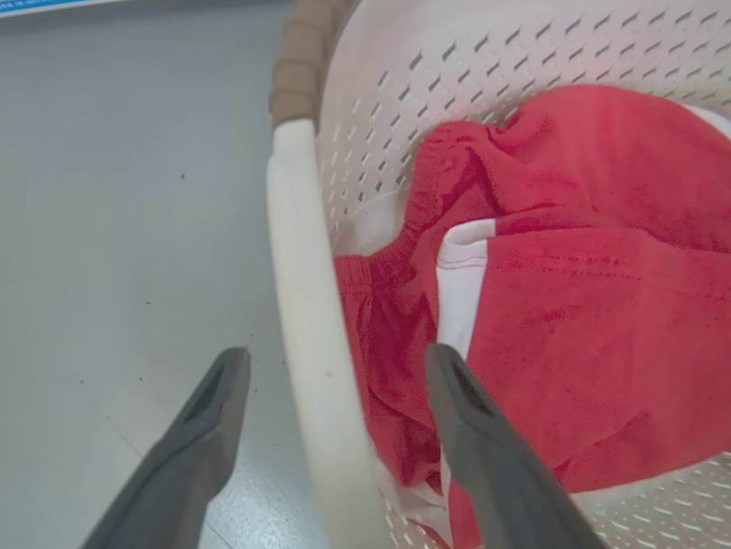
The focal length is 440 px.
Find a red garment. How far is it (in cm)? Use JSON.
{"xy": [633, 298], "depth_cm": 15.9}
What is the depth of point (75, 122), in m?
0.22
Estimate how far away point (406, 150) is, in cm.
19.1
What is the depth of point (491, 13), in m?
0.14
